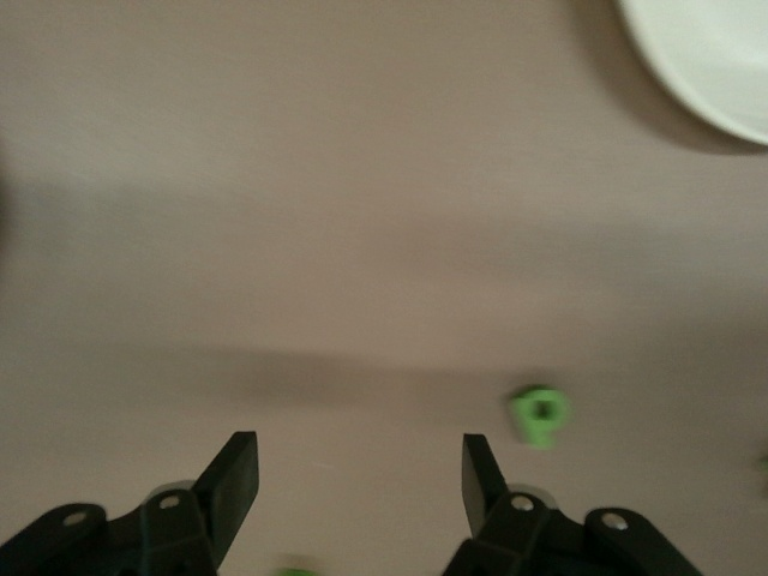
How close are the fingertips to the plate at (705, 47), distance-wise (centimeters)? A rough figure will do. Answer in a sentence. From the end effector fingertips to the plate at (705, 47) it is 24 cm.
